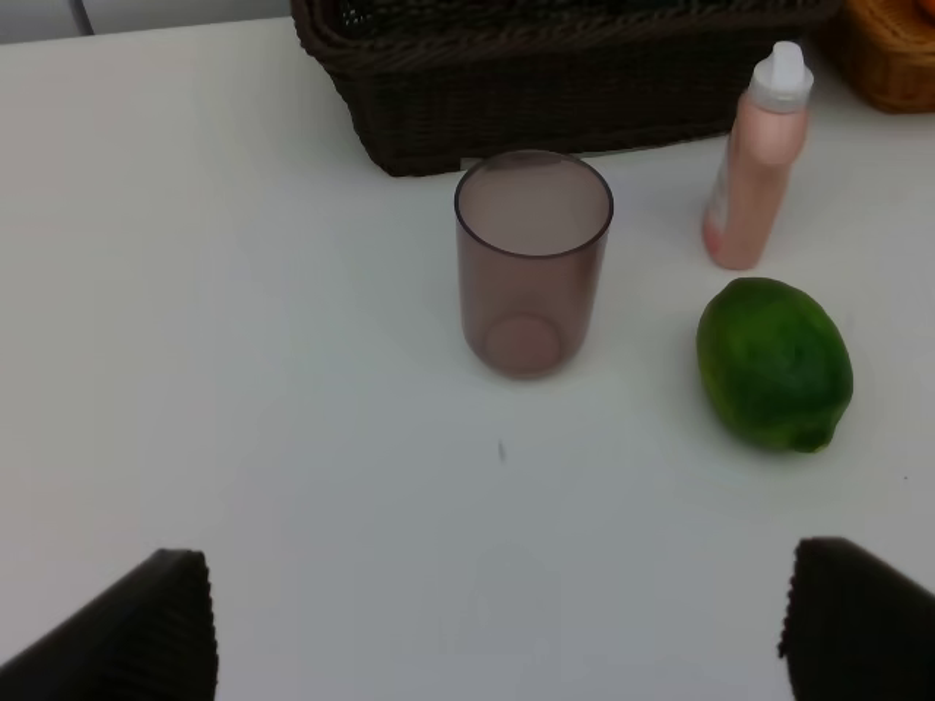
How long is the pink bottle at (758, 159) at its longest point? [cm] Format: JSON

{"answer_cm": 12.7}

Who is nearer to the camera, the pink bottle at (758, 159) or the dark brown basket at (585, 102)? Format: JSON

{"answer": "pink bottle"}

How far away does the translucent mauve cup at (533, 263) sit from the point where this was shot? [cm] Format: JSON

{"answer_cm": 39.1}

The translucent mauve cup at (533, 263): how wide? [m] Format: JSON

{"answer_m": 0.066}

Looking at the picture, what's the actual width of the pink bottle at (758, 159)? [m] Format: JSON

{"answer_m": 0.036}

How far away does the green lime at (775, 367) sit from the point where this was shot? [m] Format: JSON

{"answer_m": 0.403}

